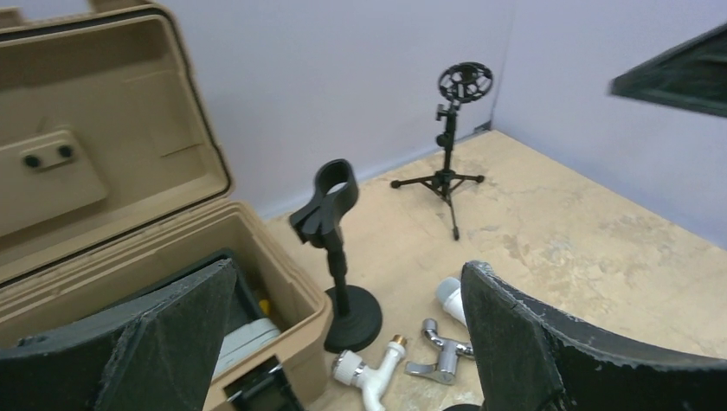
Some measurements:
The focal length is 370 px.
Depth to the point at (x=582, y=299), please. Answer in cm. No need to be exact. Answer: about 55 cm
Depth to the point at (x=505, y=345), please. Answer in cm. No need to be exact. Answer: about 10 cm
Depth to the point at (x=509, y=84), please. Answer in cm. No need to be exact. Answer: about 91 cm
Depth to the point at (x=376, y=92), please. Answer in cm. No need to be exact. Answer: about 74 cm
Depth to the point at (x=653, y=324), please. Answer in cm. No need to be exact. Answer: about 52 cm
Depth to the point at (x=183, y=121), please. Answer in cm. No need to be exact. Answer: about 46 cm
